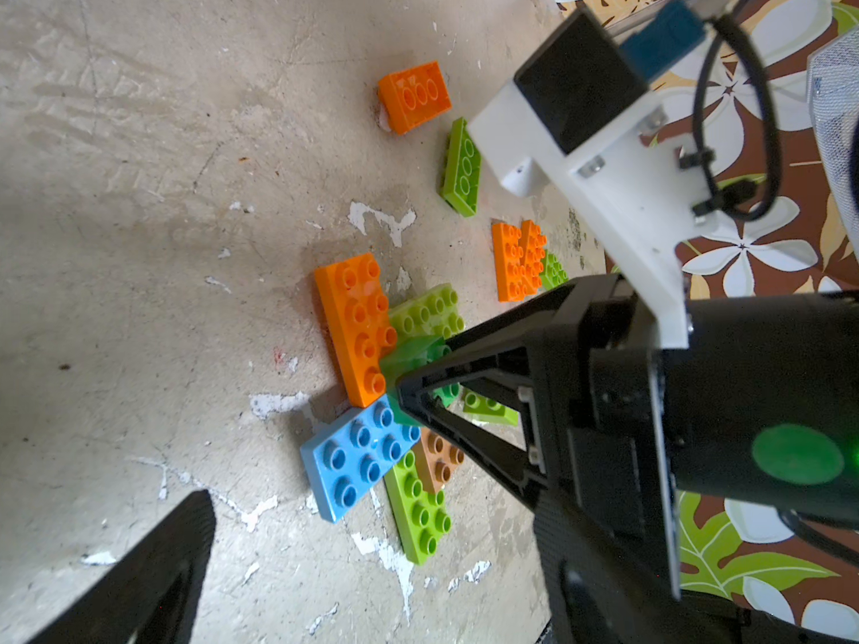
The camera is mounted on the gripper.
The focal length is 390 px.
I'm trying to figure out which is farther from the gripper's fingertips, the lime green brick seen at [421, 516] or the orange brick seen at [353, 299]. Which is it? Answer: the lime green brick
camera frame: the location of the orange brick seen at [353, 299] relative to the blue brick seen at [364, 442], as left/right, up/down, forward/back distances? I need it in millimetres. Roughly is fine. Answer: 6 millimetres to the left; 62 millimetres up; 6 millimetres forward
